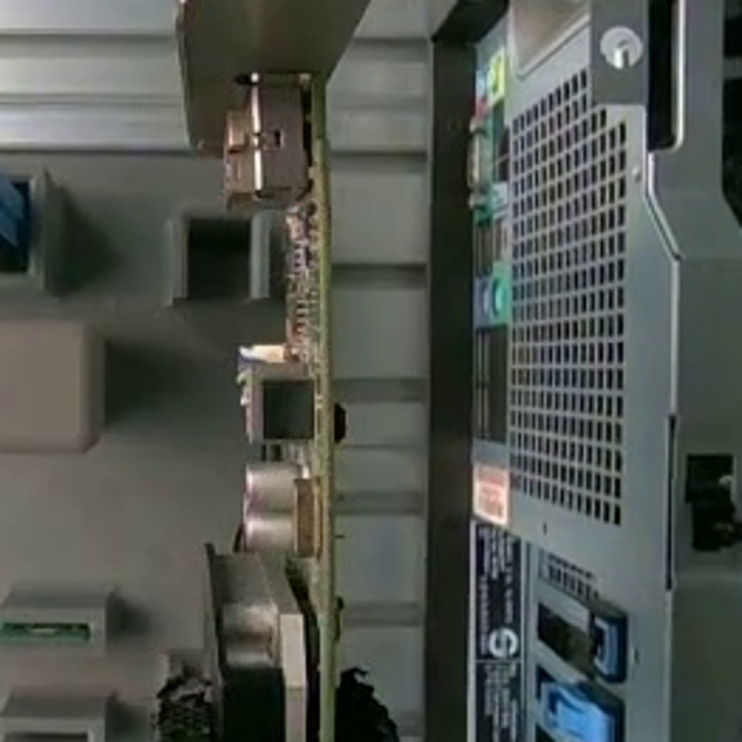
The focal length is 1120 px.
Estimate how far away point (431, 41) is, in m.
0.37
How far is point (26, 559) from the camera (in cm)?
38.3
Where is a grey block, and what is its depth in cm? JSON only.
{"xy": [32, 372], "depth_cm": 24.3}
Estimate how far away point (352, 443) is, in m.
0.39
